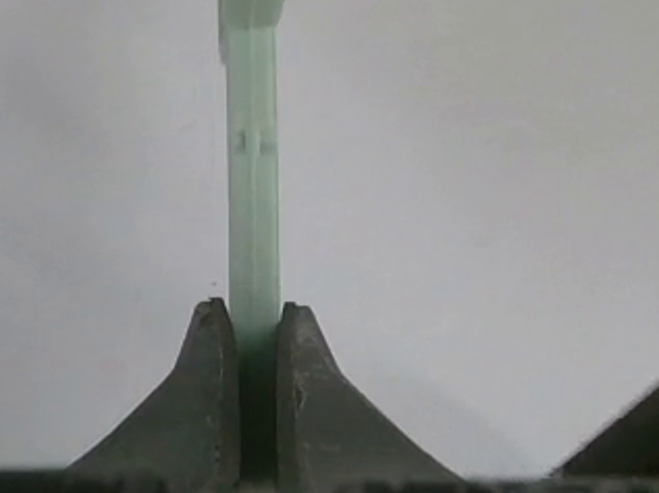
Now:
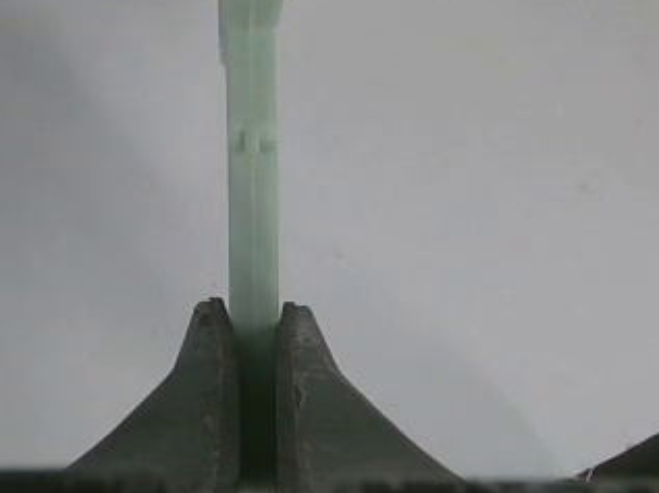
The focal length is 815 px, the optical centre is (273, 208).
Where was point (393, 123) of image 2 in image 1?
[310, 221]
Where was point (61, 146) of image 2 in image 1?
[66, 288]
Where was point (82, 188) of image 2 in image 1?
[89, 316]
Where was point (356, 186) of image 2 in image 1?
[295, 274]
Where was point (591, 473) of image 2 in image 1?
[559, 471]
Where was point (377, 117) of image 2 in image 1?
[296, 219]
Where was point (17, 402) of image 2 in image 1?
hidden
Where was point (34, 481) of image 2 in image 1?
on the gripper
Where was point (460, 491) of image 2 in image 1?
on the gripper
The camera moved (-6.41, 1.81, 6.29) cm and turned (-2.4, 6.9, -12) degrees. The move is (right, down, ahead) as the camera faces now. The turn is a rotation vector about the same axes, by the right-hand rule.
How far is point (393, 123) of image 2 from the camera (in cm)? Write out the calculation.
Match in image 1: (310, 221)
Lens distortion: small
With the camera's turn undone = (310, 221) rotated by (2.4, -6.9, 12) degrees = (212, 184)
Shift in x = 212 − 393 = -181 px
Pixels from centre = 212 − 273 = -61 px
Depth = (focal length × move right − pixels from centre × move ahead) ÷ shift = (815 × (-6.41) − (-61) × 6.29) ÷ (-181) = (-5224.15 − (-383.69)) ÷ (-181) = -4840.46 ÷ (-181) = 26.7 cm
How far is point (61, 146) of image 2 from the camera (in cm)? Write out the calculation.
Match in image 1: (66, 288)
Lens distortion: small
With the camera's turn undone = (66, 288) rotated by (2.4, -6.9, 12) degrees = (-50, 199)
Shift in x = -50 − 61 = -111 px
Pixels from centre = -50 − 273 = -323 px
Depth = (focal length × move right − pixels from centre × move ahead) ÷ shift = (815 × (-6.41) − (-323) × 6.29) ÷ (-111) = (-5224.15 − (-2031.67)) ÷ (-111) = -3192.48 ÷ (-111) = 28.8 cm
